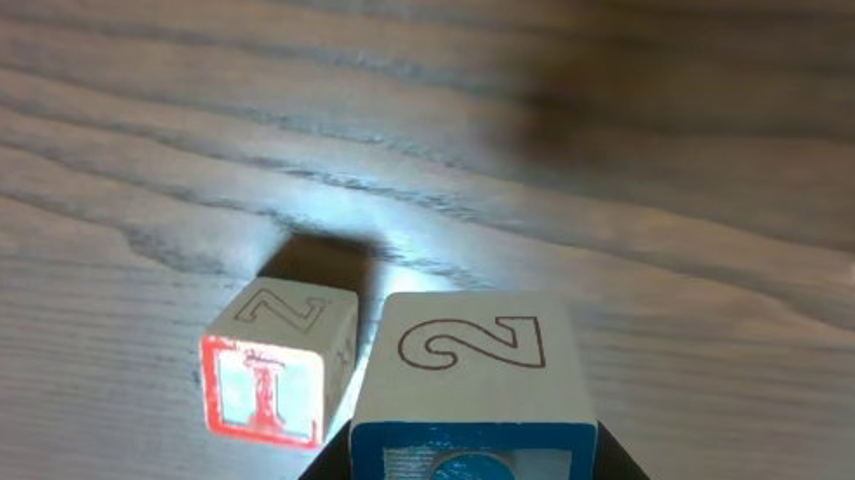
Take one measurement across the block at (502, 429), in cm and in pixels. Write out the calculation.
Actual size ≈ 2.9 cm
Endpoints: (351, 428), (597, 430)
Size in the image = √((597 - 351)² + (430 - 428)²) = 246 px
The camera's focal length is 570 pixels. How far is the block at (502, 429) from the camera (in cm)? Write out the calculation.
Depth = focal length · actual size / size in the image = 570 · 2.9 / 246 = 6.7 cm
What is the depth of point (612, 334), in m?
0.152
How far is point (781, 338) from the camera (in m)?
0.148
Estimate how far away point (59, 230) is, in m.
0.156
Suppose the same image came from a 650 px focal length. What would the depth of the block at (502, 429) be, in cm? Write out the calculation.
Depth = focal length · actual size / size in the image = 650 · 2.9 / 246 = 7.7 cm
